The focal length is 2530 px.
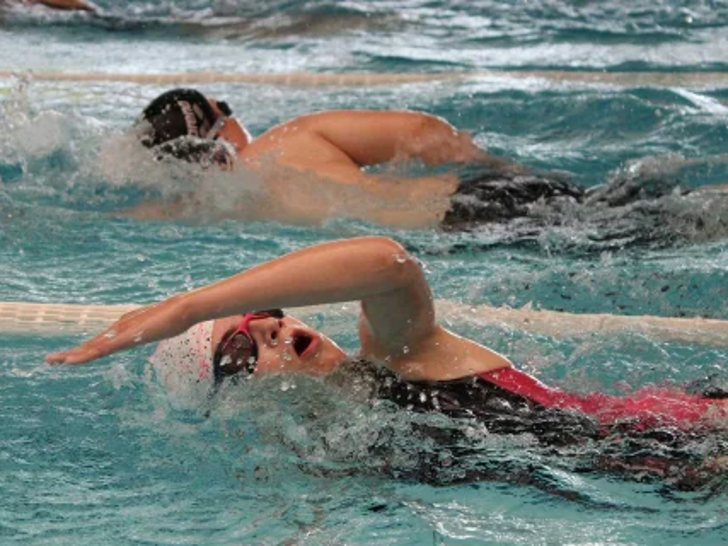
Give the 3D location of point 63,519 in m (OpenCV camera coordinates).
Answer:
(-0.61, 0.50, 5.15)

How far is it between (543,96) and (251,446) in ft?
23.1

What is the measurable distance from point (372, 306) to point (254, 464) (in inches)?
19.3

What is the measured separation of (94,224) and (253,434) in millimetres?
3580

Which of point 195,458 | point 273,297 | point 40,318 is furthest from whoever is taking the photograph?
point 40,318

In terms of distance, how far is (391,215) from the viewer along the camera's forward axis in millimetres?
8720

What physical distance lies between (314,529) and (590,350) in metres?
1.90

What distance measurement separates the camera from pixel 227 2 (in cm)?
1827

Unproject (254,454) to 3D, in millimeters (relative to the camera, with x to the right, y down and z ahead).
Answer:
(-238, 397, 5521)

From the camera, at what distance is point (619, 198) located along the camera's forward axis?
28.2 feet

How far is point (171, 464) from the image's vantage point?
558 centimetres

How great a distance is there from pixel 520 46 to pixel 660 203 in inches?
273

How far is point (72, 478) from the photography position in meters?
5.49

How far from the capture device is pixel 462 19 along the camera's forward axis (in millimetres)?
16882

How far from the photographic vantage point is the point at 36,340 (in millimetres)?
7105

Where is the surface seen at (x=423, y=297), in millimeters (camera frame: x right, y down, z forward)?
(123, 51, 5197)

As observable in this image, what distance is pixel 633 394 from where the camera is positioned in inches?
230

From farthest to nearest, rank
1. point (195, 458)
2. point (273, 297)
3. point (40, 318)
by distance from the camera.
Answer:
point (40, 318) → point (195, 458) → point (273, 297)

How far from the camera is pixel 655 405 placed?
538 centimetres

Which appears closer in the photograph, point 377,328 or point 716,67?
point 377,328

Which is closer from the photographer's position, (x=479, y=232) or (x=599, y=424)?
(x=599, y=424)

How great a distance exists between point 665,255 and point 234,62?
764cm

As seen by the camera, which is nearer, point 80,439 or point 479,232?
point 80,439
